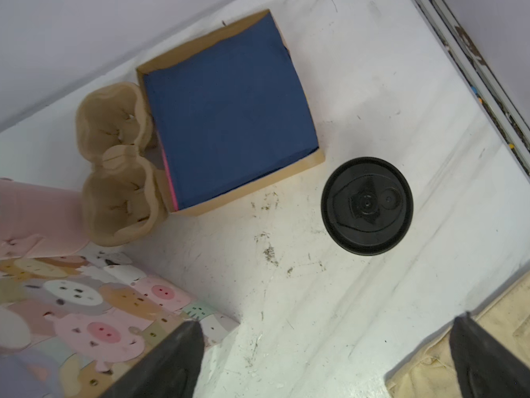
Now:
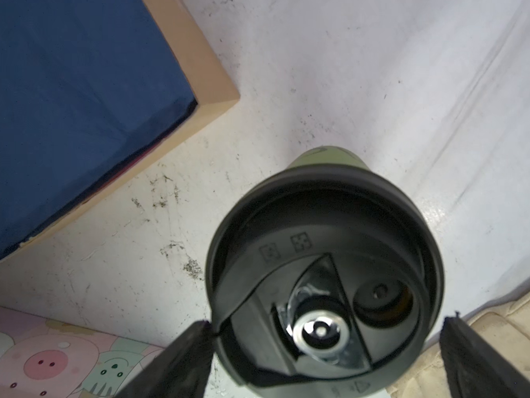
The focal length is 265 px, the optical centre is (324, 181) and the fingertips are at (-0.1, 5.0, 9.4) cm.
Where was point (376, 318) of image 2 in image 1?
[387, 207]
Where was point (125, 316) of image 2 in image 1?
[211, 283]
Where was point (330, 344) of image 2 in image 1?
[371, 209]
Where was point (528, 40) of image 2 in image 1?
[464, 156]
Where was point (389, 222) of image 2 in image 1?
[397, 178]
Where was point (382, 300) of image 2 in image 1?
[389, 202]
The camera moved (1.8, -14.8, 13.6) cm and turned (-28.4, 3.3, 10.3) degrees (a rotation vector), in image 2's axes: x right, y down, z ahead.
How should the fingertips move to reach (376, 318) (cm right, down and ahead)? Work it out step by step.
Match in image 1: (387, 207)
Lens distortion: small
Corrected for the turn = (387, 207) rotated by (28.4, -3.3, -10.3) degrees = (367, 59)
Parallax in y = 59 - 318 = -259 px
Pixels from centre = 59 - 181 = -122 px
Depth = (focal length * move down - pixels from centre * move ahead) / parallax = (265 * (-14.8) - (-122) * 13.6) / (-259) = (-3922 - (-1659.2)) / (-259) = -2262.8 / (-259) = 8.7 cm
Right of the camera ~ 1.7 cm
Down from the camera ~ 4.2 cm
From the fingertips = (right, down, depth) - fingertips = (1.7, 4.2, 8.7) - (-0.1, 5.0, 9.4) = (1.8, -0.8, -0.7) cm
Is that point where the fingertips would close? maybe
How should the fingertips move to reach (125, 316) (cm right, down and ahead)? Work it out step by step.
Match in image 1: (211, 283)
Lens distortion: small
Corrected for the turn = (211, 283) rotated by (28.4, -3.3, -10.3) degrees = (210, 167)
Parallax in y = 167 - 316 = -149 px
Pixels from centre = 167 - 181 = -14 px
Depth = (focal length * move down - pixels from centre * move ahead) / parallax = (265 * (-14.8) - (-14) * 13.6) / (-149) = (-3922 - (-190.4)) / (-149) = -3731.6 / (-149) = 25.0 cm
Right of the camera ~ -18.8 cm
Down from the camera ~ 12.0 cm
From the fingertips = (right, down, depth) - fingertips = (-18.8, 12.0, 25.0) - (-0.1, 5.0, 9.4) = (-18.7, 7.0, 15.6) cm
Is that point where the fingertips would close? no
